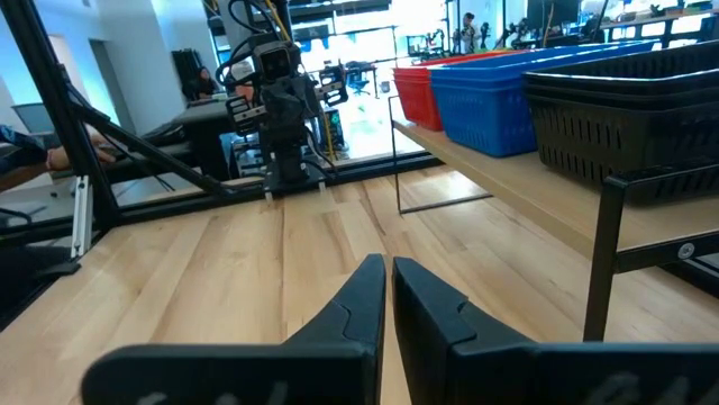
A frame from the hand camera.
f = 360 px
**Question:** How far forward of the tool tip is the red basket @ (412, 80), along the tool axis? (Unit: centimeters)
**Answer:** 35.8

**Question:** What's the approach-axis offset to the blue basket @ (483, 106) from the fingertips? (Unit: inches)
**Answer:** 7.9

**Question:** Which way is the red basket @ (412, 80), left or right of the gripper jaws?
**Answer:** right

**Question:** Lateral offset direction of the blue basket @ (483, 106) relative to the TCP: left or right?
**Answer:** right

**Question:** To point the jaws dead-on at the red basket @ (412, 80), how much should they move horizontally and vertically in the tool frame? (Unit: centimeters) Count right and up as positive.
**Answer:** (5.4, 4.2)

